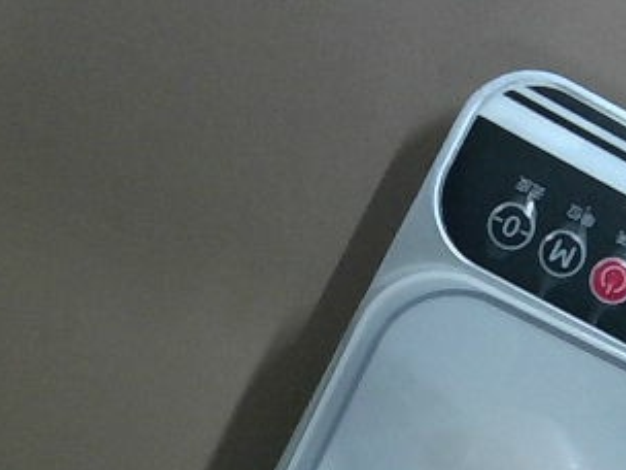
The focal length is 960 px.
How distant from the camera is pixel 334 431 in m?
0.222

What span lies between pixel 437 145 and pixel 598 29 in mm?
54

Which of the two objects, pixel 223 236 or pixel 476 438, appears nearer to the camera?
pixel 476 438

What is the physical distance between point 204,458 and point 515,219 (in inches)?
4.01

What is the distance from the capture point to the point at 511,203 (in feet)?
0.772

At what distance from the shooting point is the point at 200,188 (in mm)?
254

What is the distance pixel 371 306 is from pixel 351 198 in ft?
0.131

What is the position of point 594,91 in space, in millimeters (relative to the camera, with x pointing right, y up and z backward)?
(76, 39, -255)

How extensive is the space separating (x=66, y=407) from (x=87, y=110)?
76 millimetres

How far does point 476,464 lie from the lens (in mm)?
222

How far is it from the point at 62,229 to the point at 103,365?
0.036 metres

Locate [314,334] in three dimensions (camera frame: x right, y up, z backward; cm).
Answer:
(0.0, -2.6, -25.3)

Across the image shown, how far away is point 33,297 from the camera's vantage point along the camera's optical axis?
25.4 cm

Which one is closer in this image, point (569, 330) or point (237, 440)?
point (569, 330)

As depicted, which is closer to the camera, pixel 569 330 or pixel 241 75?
pixel 569 330

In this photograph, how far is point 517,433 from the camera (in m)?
0.222

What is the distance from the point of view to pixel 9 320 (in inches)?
9.99

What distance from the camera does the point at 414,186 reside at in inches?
9.99

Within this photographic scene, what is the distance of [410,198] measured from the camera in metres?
0.254

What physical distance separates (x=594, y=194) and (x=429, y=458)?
7.7cm

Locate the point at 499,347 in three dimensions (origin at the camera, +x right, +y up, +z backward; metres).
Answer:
(0.044, -0.026, -0.222)
